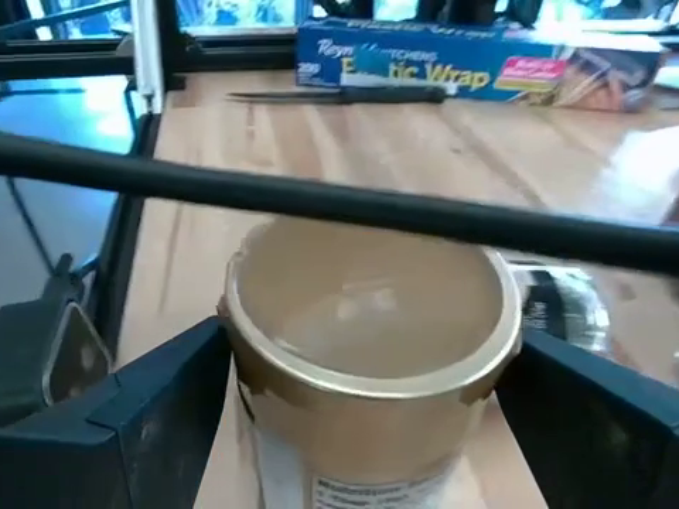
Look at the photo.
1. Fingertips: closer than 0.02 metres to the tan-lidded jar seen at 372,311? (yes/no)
yes
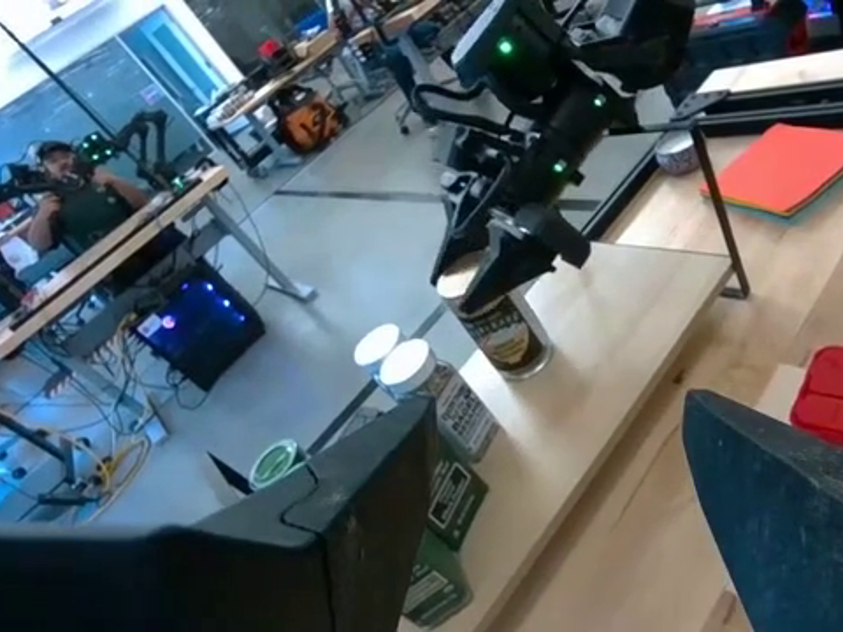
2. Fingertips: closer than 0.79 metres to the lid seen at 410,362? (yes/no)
yes
